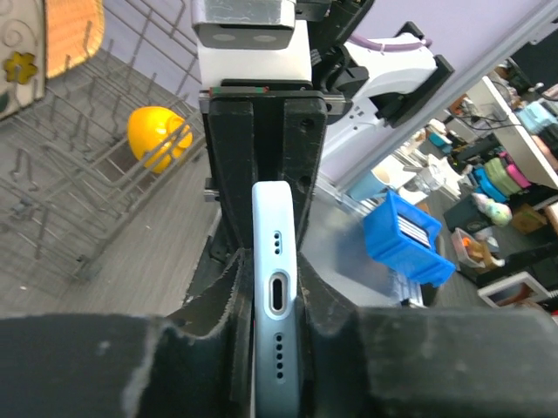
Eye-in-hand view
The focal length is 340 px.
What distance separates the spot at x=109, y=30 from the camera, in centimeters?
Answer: 71.5 cm, roughly.
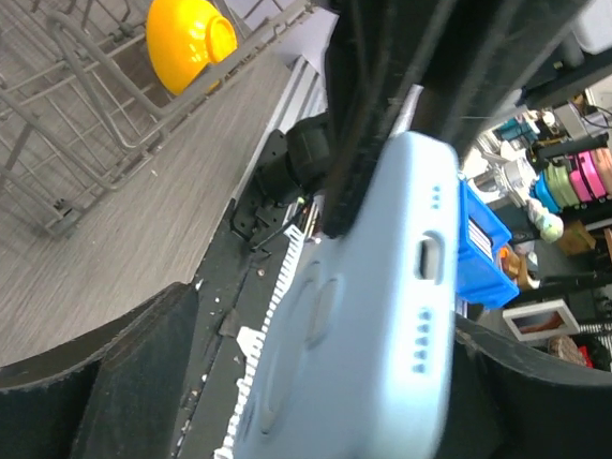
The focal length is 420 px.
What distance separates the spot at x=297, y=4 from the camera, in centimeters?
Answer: 32.0 cm, roughly.
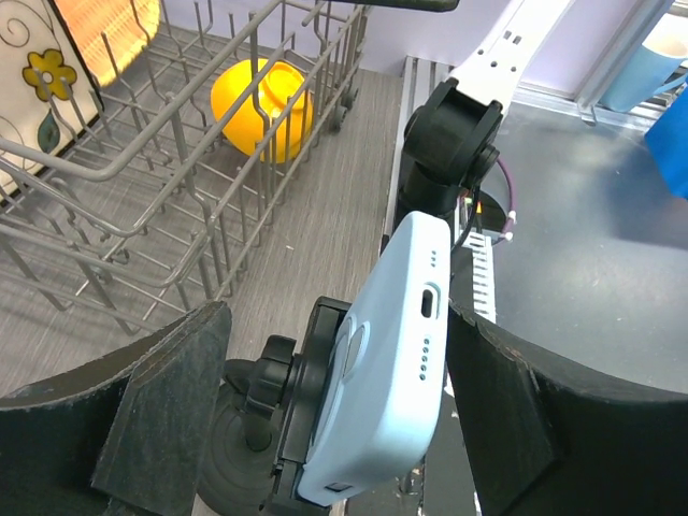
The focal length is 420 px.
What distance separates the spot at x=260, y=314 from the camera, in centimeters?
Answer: 40.2 cm, roughly.
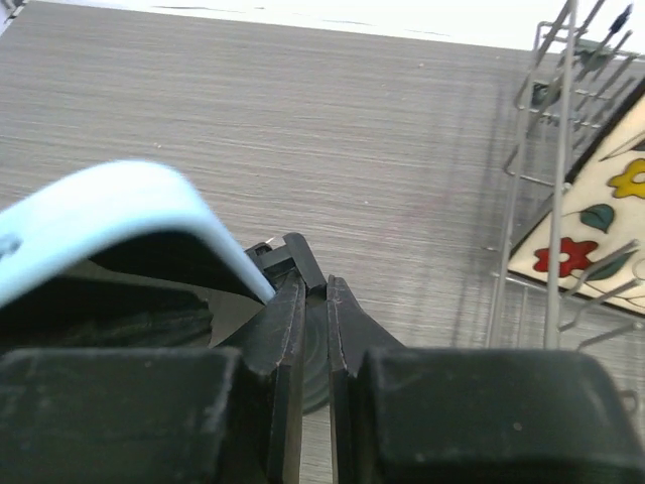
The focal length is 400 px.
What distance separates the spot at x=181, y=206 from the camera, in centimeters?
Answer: 6.2 cm, roughly.
